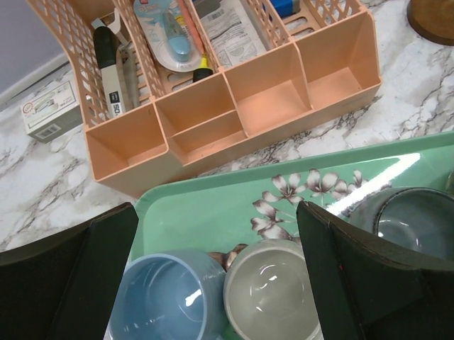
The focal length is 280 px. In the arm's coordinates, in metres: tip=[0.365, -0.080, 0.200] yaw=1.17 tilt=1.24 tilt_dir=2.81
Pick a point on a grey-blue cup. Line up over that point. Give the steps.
Grey-blue cup: at (169, 295)
Going straight down, the gripper lands at: (250, 244)
Gap right in the picture ≈ -0.093 m
Gap up in the picture ≈ -0.054 m
Picture right, in the arm's axes = (cos(yaw), sin(yaw)) = (cos(1.17), sin(1.17)) = (0.390, 0.921)
Picture up, in the arm's axes = (-sin(yaw), cos(yaw)) = (-0.921, 0.390)
Move = gap right × picture right + gap up × picture up = -0.093 × (0.390, 0.921) + (-0.054) × (-0.921, 0.390) = (0.013, -0.107) m
New position = tip + move = (0.365, -0.080) + (0.013, -0.107) = (0.378, -0.187) m
Length of the move = √(0.013² + (-0.107)²) = 0.108 m
Lined up to begin with (within 0.02 m)? 0.108 ≥ 0.02, so no
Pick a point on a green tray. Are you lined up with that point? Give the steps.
Green tray: at (215, 212)
Going straight down, the gripper lands at: (250, 244)
Gap right in the picture ≈ -0.041 m
Gap up in the picture ≈ 0.038 m
Picture right, in the arm's axes = (cos(yaw), sin(yaw)) = (cos(1.17), sin(1.17)) = (0.390, 0.921)
Picture up, in the arm's axes = (-sin(yaw), cos(yaw)) = (-0.921, 0.390)
Move = gap right × picture right + gap up × picture up = -0.041 × (0.390, 0.921) + 0.038 × (-0.921, 0.390) = (-0.051, -0.023) m
New position = tip + move = (0.365, -0.080) + (-0.051, -0.023) = (0.314, -0.103) m
Length of the move = √((-0.051)² + (-0.023)²) = 0.056 m
Lined up (within 0.02 m)? 0.056 ≥ 0.02, so no
